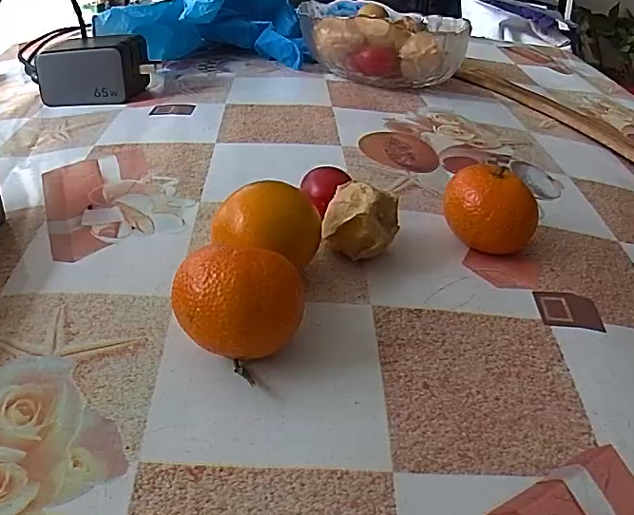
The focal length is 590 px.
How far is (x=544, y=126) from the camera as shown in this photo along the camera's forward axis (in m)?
0.372

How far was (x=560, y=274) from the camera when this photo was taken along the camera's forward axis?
216 mm

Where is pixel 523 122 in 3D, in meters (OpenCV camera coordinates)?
(0.138, -0.098, 0.374)

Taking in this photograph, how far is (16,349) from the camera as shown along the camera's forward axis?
158 mm

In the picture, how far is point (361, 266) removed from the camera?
8.08 inches

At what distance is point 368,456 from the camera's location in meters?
0.137

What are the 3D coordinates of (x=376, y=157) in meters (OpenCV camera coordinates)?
(0.030, -0.051, 0.288)

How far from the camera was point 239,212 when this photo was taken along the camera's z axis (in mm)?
177

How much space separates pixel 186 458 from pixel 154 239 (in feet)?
0.331

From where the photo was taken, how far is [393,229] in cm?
20.2

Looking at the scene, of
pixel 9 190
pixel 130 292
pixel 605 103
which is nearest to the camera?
pixel 130 292

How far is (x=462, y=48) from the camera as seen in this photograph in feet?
1.271

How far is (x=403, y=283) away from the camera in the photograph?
19.9cm

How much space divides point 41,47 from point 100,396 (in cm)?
45.7

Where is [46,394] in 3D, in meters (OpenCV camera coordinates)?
(-0.074, 0.035, 0.144)

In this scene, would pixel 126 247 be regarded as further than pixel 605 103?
No

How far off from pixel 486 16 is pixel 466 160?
1.452m

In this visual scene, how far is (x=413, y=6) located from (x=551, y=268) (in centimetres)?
172.9

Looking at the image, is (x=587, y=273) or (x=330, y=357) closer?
(x=330, y=357)

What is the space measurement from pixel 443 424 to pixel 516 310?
6.4 cm

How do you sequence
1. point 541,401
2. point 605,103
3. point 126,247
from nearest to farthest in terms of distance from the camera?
point 541,401 < point 126,247 < point 605,103

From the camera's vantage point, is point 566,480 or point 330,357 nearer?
point 566,480

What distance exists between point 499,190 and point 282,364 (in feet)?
0.351
